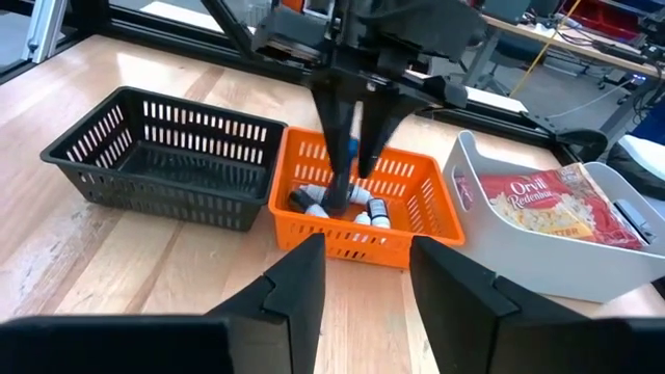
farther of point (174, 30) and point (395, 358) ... point (174, 30)
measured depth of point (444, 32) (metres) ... 0.20
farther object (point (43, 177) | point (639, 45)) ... point (639, 45)
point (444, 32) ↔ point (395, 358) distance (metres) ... 0.22
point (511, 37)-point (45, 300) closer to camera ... point (45, 300)
